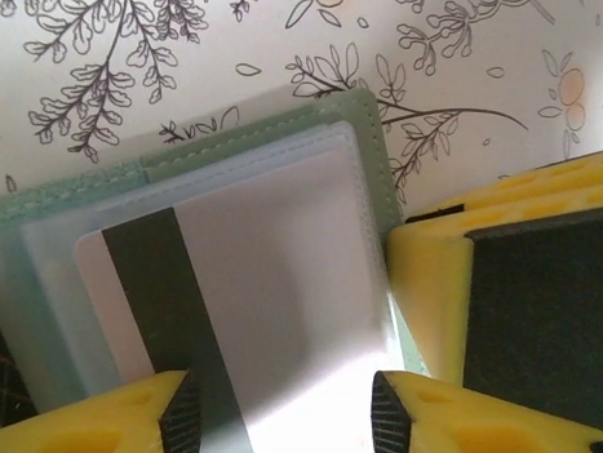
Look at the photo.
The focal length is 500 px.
**farther from camera: the spot at pixel (35, 90) or the spot at pixel (400, 110)?**
Between the spot at pixel (35, 90) and the spot at pixel (400, 110), the greater distance from the camera belongs to the spot at pixel (400, 110).

**Does the spot at pixel (363, 256) appear deeper in the image than the spot at pixel (508, 58)? Reply YES or NO.**
NO

**What's the distance to the spot at pixel (460, 324) from the camera position? A rough figure will do.**
The spot at pixel (460, 324) sits 9cm from the camera.

**Depth of the spot at pixel (550, 5) from the viewer? A rough figure will do.**
Relative to the camera, the spot at pixel (550, 5) sits at a depth of 15cm.

